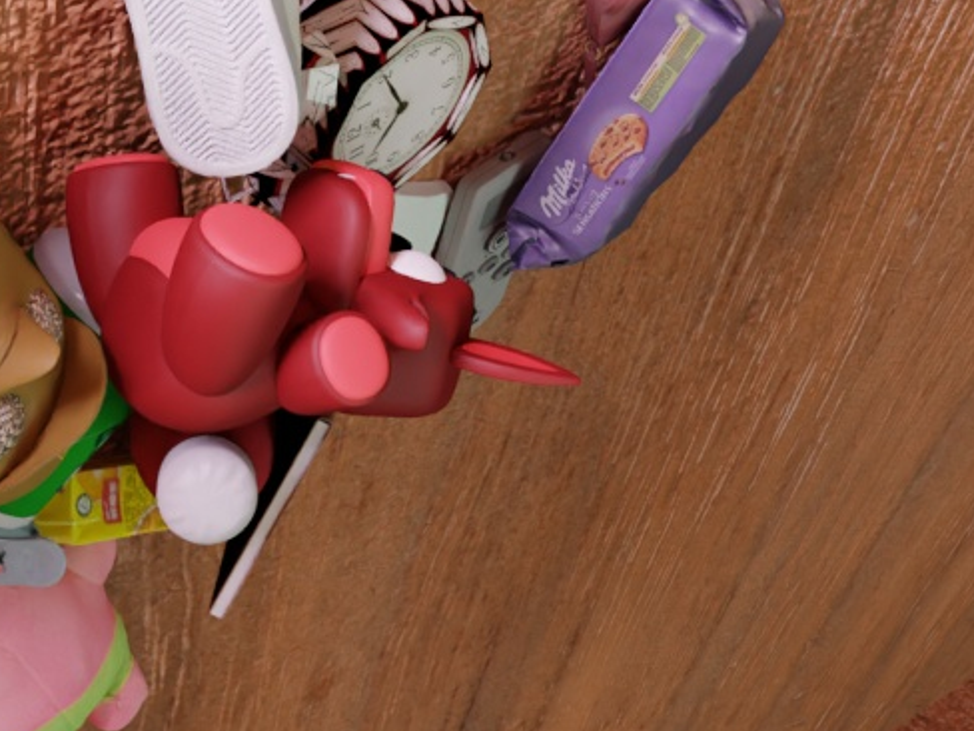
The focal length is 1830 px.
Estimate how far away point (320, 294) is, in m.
0.741
